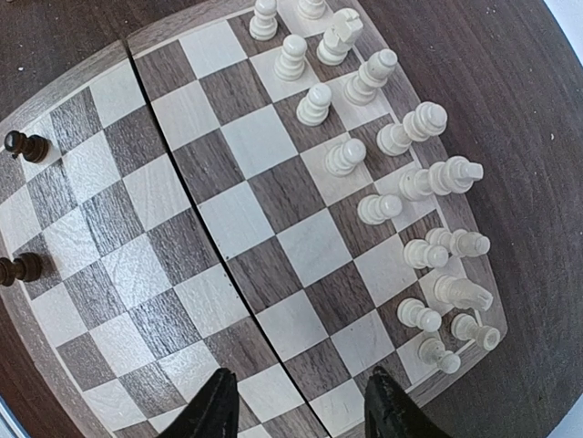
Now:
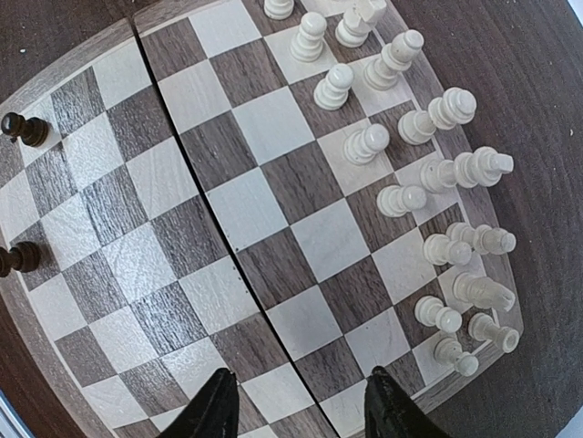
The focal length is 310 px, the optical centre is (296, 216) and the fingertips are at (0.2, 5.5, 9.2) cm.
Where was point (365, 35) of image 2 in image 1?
[345, 53]
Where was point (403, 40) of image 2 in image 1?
[377, 59]
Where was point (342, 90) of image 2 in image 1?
[322, 108]
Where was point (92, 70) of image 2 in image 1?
[89, 90]
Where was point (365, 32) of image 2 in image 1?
[344, 51]
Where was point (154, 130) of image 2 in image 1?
[148, 148]
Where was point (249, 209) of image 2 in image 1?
[237, 220]
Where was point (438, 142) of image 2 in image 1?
[416, 153]
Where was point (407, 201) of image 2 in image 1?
[384, 209]
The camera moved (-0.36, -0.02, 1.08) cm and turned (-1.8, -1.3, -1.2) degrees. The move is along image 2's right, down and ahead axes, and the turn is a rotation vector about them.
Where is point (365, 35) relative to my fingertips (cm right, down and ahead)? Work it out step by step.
In image 1: (345, 53)
Lens distortion: too large to triangulate
Depth ≈ 13.8 cm
Right of the camera ≈ 3.6 cm
Down from the camera ≈ -9.3 cm
From the fingertips = (right, down, depth) − fingertips = (3.6, -9.3, 13.8) − (0.2, 5.5, 9.2) = (3.4, -14.8, 4.6) cm
Would closing now pinch that exact spot? no
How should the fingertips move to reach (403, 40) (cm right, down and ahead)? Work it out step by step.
In image 1: (377, 59)
Lens distortion: too large to triangulate
Depth ≈ 10.9 cm
Right of the camera ≈ 4.4 cm
Down from the camera ≈ -7.3 cm
From the fingertips = (right, down, depth) − fingertips = (4.4, -7.3, 10.9) − (0.2, 5.5, 9.2) = (4.2, -12.8, 1.7) cm
Would closing now pinch that exact spot? no
